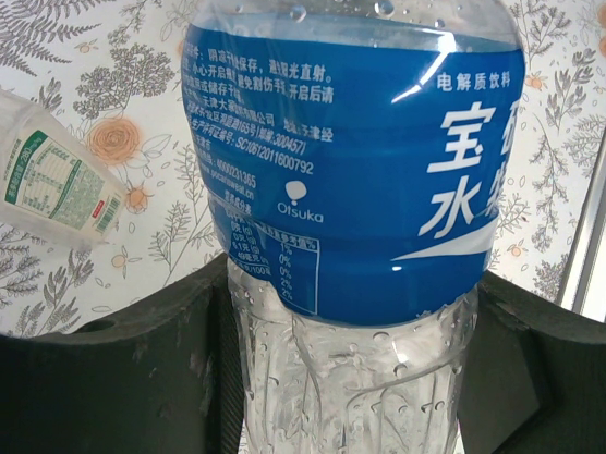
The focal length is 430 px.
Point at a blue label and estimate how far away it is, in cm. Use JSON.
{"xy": [352, 160], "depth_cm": 6.2}
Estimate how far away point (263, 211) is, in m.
0.070
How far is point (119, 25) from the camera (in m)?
0.372
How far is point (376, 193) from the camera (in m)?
0.064
